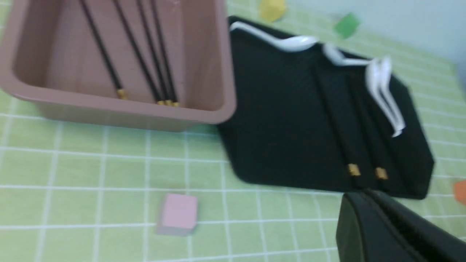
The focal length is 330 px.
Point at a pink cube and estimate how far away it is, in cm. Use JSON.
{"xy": [178, 213], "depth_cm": 33.9}
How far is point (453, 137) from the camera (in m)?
0.766
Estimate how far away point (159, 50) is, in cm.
48.0
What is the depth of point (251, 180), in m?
0.435
